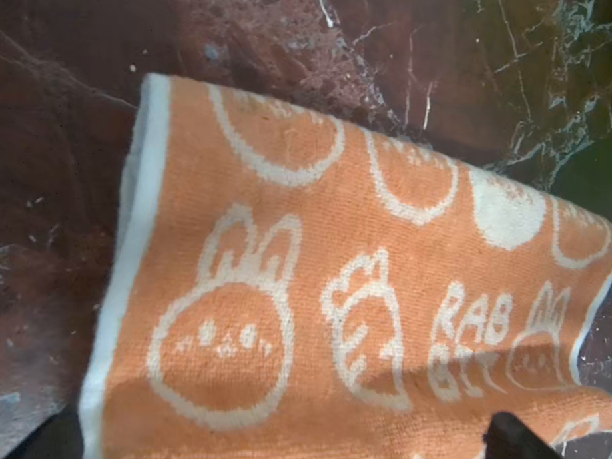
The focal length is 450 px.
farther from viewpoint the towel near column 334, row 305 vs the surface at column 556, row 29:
surface at column 556, row 29
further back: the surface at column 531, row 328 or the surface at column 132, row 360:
surface at column 531, row 328
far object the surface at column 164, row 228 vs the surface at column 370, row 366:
surface at column 370, row 366
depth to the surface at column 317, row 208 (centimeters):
15.1
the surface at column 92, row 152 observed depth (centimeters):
13.1
